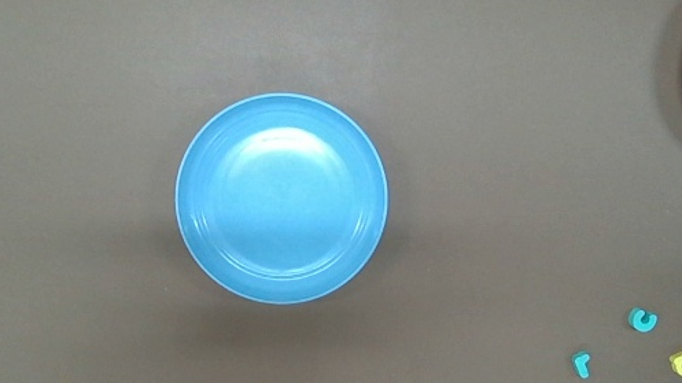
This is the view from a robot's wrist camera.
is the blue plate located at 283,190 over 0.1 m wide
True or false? True.
